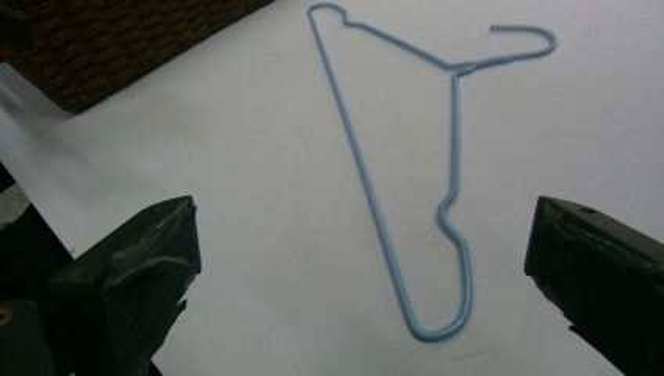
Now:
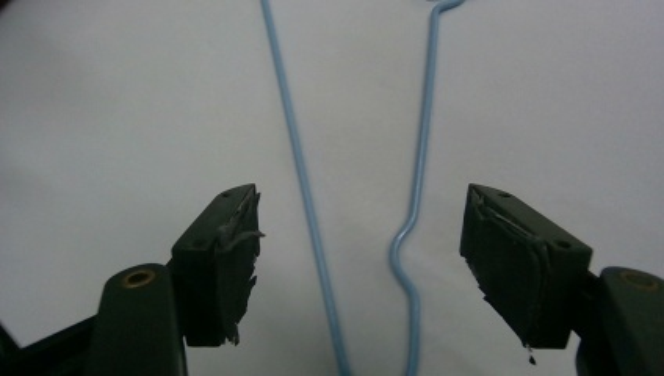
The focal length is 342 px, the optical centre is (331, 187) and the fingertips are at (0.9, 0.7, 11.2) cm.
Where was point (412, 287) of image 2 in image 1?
[461, 239]
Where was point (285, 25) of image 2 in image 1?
[345, 85]
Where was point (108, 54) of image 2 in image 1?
[210, 102]
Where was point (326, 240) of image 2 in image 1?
[383, 209]
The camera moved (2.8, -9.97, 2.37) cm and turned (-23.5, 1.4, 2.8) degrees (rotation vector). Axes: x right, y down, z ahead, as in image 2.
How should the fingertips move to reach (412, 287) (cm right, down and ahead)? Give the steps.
Same point in image 1: (461, 239)
Lens distortion: small
Without the rotation = (461, 239) rotated by (23.5, -1.4, -2.8) degrees = (454, 90)
Parallax in y = 90 - 287 = -197 px
Pixels from centre = 90 - 187 = -97 px
Depth = (focal length * move down - pixels from centre * move ahead) / parallax = (342 * (-9.97) - (-97) * 2.37) / (-197) = (-3409.74 - (-229.89)) / (-197) = -3179.85 / (-197) = 16.1 cm
Right of the camera = (x - centre x) * depth / focal length = (412 - 331) * 16.1 / 342 = 3.8 cm
Down from the camera = (y - centre y) * depth / focal length = (287 - 187) * 16.1 / 342 = 4.7 cm
Offset = (right, down, depth) - fingertips = (3.8, 4.7, 16.1) - (0.9, 0.7, 11.2) = (2.9, 4.0, 4.9) cm
Would closing now pinch that exact spot? no
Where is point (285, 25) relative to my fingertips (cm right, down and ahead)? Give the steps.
Same point in image 1: (345, 85)
Lens distortion: small
Without the rotation = (345, 85) rotated by (23.5, -1.4, -2.8) degrees = (329, -101)
Parallax in y = -101 - 25 = -126 px
Pixels from centre = -101 - 187 = -288 px
Depth = (focal length * move down - pixels from centre * move ahead) / parallax = (342 * (-9.97) - (-288) * 2.37) / (-126) = (-3409.74 - (-682.56)) / (-126) = -2727.18 / (-126) = 21.6 cm
Right of the camera = (x - centre x) * depth / focal length = (285 - 331) * 21.6 / 342 = -2.9 cm
Down from the camera = (y - centre y) * depth / focal length = (25 - 187) * 21.6 / 342 = -10.2 cm
Offset = (right, down, depth) - fingertips = (-2.9, -10.2, 21.6) - (0.9, 0.7, 11.2) = (-3.8, -10.9, 10.4) cm
Would closing now pinch that exact spot? no
